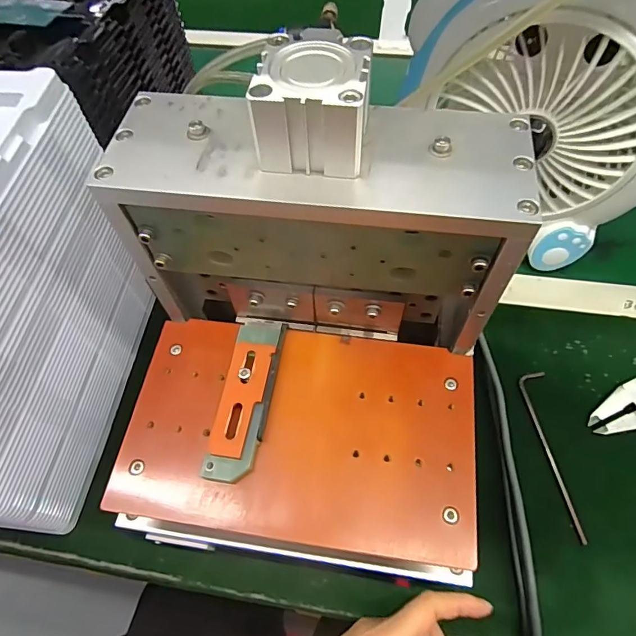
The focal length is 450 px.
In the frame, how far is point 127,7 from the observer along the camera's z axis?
465mm

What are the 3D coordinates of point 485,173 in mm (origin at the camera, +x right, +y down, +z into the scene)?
(84, -73, 227)

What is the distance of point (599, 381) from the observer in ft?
1.382

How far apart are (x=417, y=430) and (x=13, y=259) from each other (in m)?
0.285

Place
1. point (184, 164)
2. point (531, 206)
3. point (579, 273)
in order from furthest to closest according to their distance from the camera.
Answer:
point (579, 273), point (184, 164), point (531, 206)

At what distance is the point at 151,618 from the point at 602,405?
536 millimetres

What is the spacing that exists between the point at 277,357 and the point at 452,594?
19.1 cm

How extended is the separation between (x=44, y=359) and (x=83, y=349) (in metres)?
0.043

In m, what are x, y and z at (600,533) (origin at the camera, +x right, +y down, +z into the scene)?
(0.224, 0.171, 0.357)

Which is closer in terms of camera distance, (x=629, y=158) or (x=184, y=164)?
(x=184, y=164)

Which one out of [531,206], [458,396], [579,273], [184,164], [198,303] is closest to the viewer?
[531,206]

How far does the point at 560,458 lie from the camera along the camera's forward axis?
38.7 cm

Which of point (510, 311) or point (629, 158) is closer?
point (629, 158)

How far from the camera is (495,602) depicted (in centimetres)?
34.3

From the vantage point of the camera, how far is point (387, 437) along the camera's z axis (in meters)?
0.296

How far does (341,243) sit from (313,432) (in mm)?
127

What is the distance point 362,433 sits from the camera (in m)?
0.297

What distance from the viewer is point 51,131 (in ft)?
1.024

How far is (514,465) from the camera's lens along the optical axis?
0.373 meters

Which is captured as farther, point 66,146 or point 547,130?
point 547,130

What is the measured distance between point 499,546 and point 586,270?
1.050ft

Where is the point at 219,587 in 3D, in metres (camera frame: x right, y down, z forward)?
(-0.077, 0.211, 0.351)

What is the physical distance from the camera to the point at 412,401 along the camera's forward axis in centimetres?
30.8
